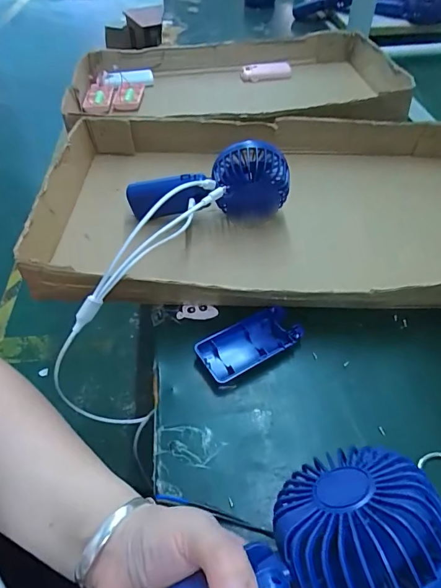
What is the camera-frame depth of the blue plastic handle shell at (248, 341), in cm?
36.4
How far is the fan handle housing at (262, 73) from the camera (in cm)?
78.3
